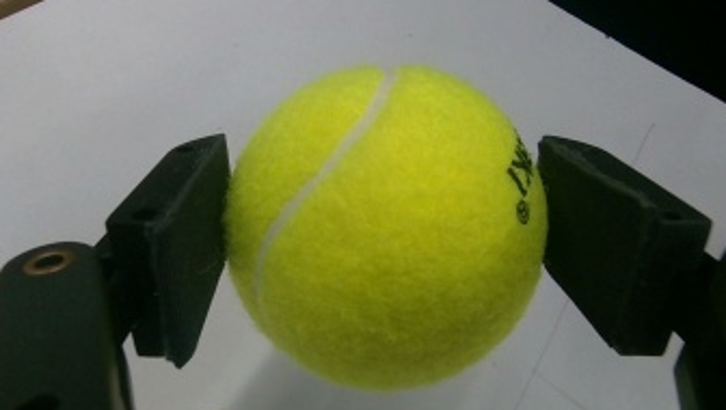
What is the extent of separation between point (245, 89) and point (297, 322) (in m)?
0.178

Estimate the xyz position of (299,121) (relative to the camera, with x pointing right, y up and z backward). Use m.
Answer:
(-0.013, 0.016, -0.092)

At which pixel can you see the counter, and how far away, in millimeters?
(44, 121), 205 millimeters

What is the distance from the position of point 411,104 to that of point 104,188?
0.158 metres

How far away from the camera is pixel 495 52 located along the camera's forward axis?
0.295 metres

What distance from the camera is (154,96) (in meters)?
0.225

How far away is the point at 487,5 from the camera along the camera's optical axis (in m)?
0.318

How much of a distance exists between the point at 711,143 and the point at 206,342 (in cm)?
31.0

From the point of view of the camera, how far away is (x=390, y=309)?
84 mm

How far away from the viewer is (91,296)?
0.213ft

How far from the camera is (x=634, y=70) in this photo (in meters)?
0.313

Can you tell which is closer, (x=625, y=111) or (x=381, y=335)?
(x=381, y=335)

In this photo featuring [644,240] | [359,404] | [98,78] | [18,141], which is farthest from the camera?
[98,78]

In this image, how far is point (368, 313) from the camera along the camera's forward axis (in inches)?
3.31

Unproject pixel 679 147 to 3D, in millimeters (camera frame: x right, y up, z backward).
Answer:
(190, 34, -284)

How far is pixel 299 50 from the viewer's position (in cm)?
26.2

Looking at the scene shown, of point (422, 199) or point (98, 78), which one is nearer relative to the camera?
point (422, 199)

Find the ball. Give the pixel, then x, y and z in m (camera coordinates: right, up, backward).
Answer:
(385, 227), at (0.004, -0.004, -0.082)

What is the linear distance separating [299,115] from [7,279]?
0.056 meters
